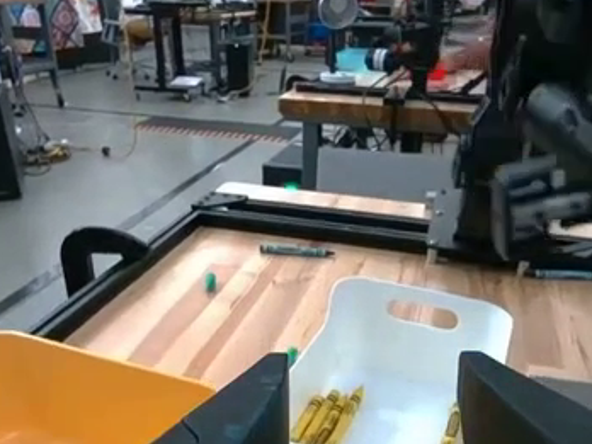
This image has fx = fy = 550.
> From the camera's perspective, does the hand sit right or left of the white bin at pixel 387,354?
Left.
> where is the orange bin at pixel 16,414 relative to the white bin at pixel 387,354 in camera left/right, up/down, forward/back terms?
Left by 11 inches, down by 1 inch, back by 3 inches.
